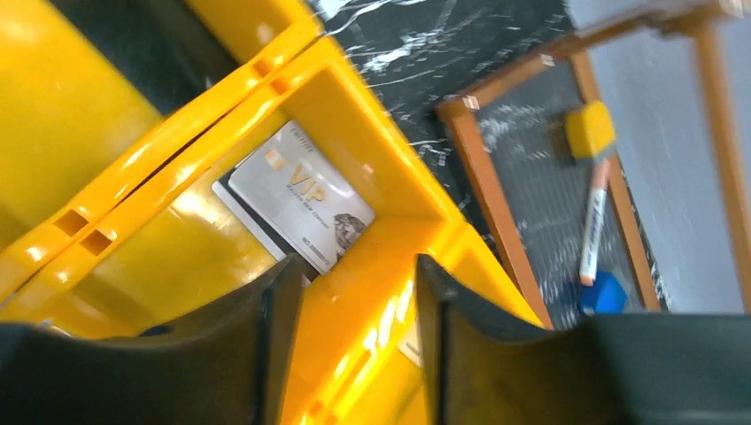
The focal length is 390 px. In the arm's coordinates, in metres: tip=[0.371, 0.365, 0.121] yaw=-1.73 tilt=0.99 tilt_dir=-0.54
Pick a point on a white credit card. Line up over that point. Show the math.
White credit card: at (308, 212)
Spot straight below the gripper: (282, 247)
Gap right in the image: about 0.017 m
Gap up in the image: about 0.022 m
Image right, in the arm's axes = (cos(yaw), sin(yaw)) = (cos(-1.73), sin(-1.73)) = (-0.159, -0.987)
Image up, in the arm's axes = (-sin(yaw), cos(yaw)) = (0.987, -0.159)
Move = gap right * image right + gap up * image up = 0.017 * (-0.159, -0.987) + 0.022 * (0.987, -0.159) = (0.019, -0.020) m
Goal = tip + move = (0.371, 0.365) + (0.019, -0.020) = (0.390, 0.345) m
Distance to move = sqrt(0.019^2 + (-0.020)^2) = 0.028 m
Lined up already (within 0.02 m)? 0.028 >= 0.02, so no
